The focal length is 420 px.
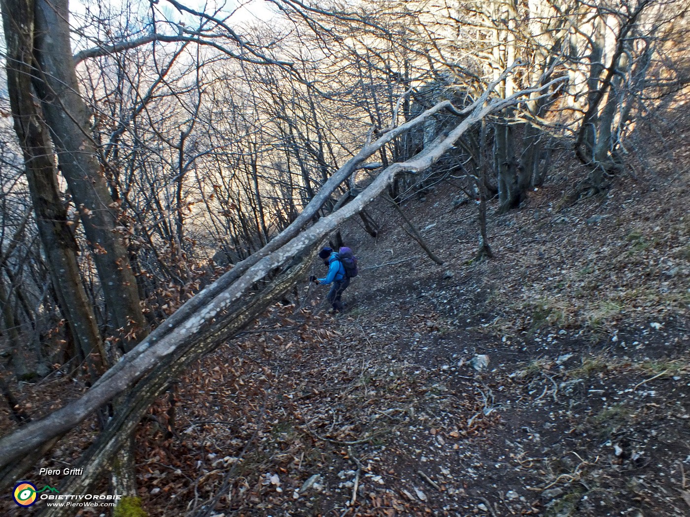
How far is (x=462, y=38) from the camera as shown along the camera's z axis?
372 inches

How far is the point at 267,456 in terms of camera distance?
406cm

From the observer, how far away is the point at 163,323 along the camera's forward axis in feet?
10.2

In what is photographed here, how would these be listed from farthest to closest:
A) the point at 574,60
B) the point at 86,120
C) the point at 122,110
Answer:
the point at 574,60
the point at 122,110
the point at 86,120

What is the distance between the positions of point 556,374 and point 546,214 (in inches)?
229

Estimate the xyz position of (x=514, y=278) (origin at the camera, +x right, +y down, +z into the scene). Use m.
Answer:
(3.06, 0.37, 7.64)

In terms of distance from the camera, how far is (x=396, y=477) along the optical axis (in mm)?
3760

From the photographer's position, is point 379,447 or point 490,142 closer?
point 379,447

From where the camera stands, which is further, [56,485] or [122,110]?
[122,110]

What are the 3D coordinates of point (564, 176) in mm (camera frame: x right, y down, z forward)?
(5920, -2231, 11469)

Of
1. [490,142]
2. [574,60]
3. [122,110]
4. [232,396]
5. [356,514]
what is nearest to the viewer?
[356,514]

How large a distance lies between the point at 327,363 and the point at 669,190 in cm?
672

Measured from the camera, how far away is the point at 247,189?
13359 mm

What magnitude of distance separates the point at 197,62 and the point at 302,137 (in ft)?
15.1

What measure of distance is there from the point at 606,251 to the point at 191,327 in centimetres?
670

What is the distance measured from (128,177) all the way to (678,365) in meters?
6.82

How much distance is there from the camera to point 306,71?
804 cm

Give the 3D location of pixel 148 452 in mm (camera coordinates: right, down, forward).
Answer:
(-1736, 1715, 3752)

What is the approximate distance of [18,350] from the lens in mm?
7078

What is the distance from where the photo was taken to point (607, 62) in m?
8.81

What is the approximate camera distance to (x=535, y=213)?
10125 millimetres

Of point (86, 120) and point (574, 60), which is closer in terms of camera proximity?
point (86, 120)

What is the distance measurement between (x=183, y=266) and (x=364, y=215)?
9.51 metres
